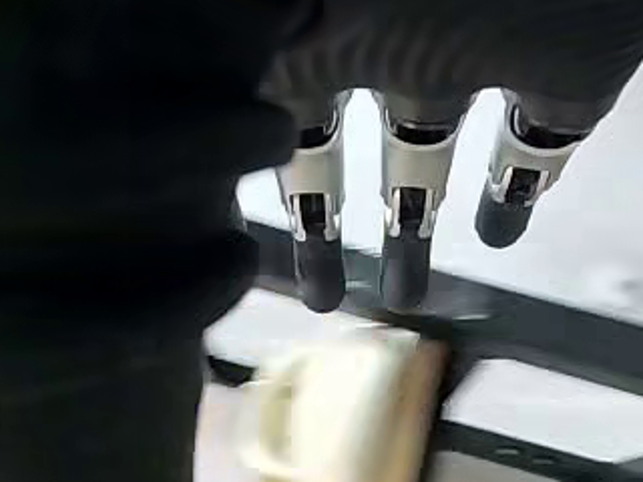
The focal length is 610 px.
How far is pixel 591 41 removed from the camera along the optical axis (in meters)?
0.067

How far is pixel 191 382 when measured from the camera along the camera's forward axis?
0.060 m

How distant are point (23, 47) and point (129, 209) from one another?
13 millimetres

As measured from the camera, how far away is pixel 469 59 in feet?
0.230

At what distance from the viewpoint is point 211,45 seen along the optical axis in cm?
5.1

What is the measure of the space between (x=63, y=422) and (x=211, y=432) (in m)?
0.490

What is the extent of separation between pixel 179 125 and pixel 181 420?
0.029 meters

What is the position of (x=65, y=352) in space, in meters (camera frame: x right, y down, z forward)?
(-0.020, 0.009, 0.049)

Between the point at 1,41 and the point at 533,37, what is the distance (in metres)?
0.050

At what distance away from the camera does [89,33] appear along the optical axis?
1.78 inches

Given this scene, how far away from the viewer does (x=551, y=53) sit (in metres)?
0.068

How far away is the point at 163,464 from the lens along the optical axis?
0.059m

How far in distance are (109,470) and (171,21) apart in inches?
1.52

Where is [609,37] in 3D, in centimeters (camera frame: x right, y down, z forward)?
(3.1, -2.2, 6.6)

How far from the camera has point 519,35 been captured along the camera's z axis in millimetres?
66

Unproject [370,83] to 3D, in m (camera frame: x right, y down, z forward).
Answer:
(0.006, -0.019, 0.076)

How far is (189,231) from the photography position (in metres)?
0.055
